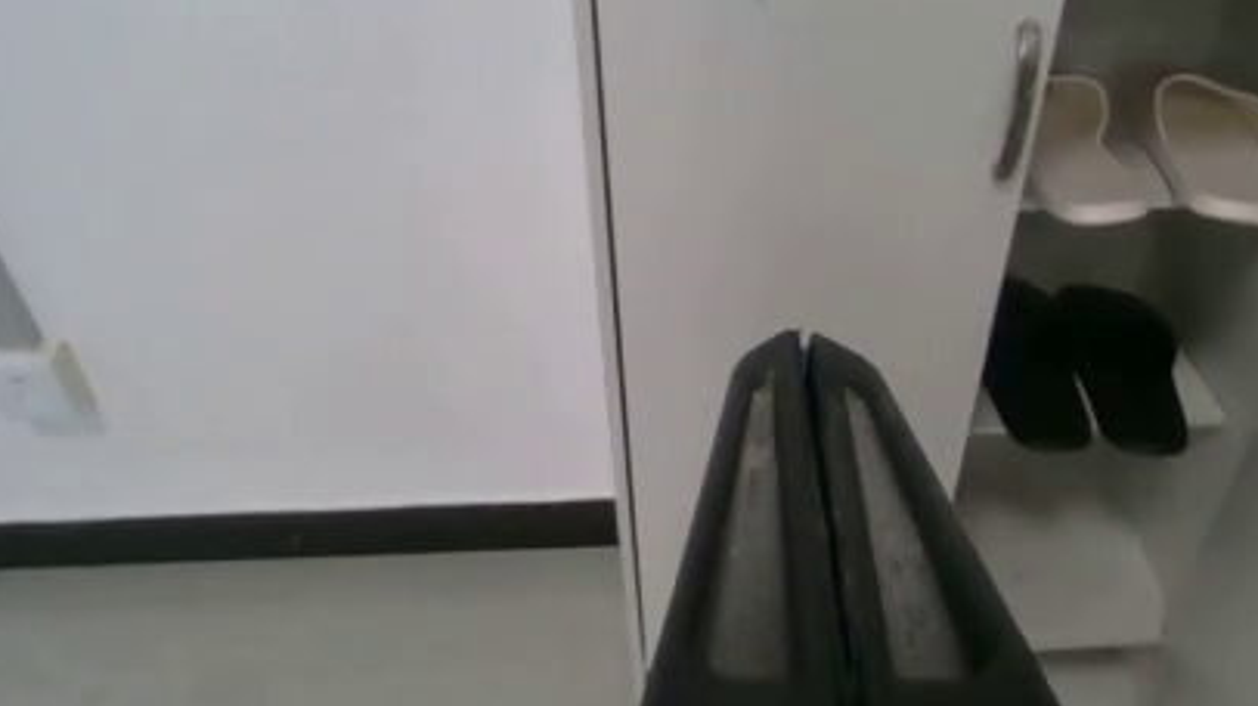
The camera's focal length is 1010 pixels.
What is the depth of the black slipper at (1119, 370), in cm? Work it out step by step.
True size: about 10.1 cm
Edges: (1083, 386), (1175, 348)
Size in pixels = sqrt((1175 - 1083)^2 + (386 - 348)^2) = 100 px
Depth = focal length * true size / size in pixels = 1010 * 10.1 / 100 = 102.0 cm
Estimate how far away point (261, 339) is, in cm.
108.8
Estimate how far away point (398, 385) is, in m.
1.141
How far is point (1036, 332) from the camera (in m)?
0.989
